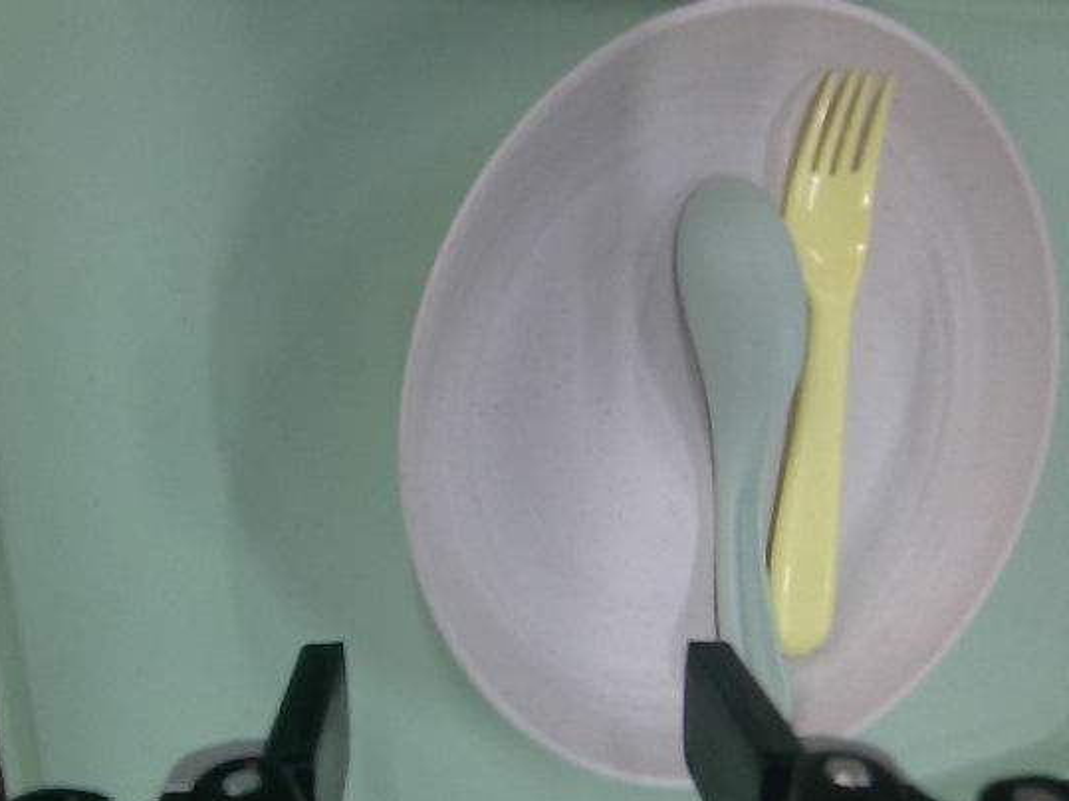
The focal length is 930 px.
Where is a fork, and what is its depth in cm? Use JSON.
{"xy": [841, 137], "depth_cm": 23.9}
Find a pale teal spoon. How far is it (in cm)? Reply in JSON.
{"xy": [740, 282], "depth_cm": 24.3}
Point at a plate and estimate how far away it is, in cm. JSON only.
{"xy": [556, 464], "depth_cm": 24.1}
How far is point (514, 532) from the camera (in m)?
0.241
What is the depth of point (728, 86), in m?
0.226
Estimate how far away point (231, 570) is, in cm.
21.7
